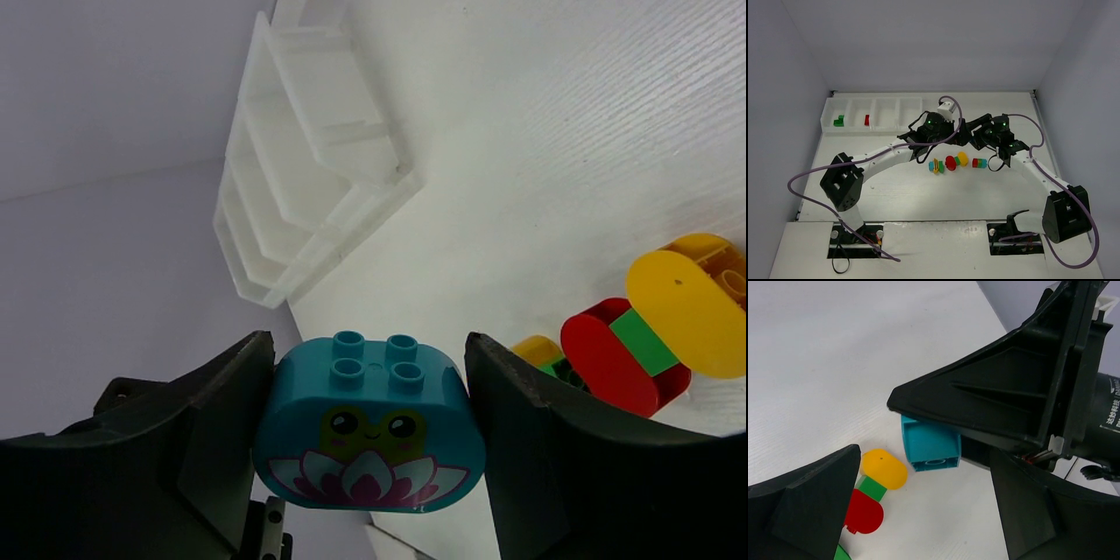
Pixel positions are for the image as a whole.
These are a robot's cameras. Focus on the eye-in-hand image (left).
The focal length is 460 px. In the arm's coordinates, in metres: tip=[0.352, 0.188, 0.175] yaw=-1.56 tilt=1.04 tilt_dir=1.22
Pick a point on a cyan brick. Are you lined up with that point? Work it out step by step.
Cyan brick: at (369, 437)
Going straight down, the gripper lands at: (668, 221)
Error right in the image: about 0.034 m, after correcting for the viewing angle (in raw pixels, the point is left of the landing spot)
Error up in the image: about 0.002 m
Image right, in the arm's axes = (cos(yaw), sin(yaw)) = (cos(-1.56), sin(-1.56)) = (0.011, -1.000)
Image up, in the arm's axes = (-sin(yaw), cos(yaw)) = (1.000, 0.011)
Move = error right * image right + error up * image up = 0.034 * (0.011, -1.000) + 0.002 * (1.000, 0.011) = (0.002, -0.034) m
Target = tip + move = (0.352, 0.188) + (0.002, -0.034) = (0.354, 0.154) m
Length of the move = sqrt(0.002^2 + (-0.034)^2) = 0.034 m
Lined up (within 0.02 m)? 0.034 >= 0.02, so no
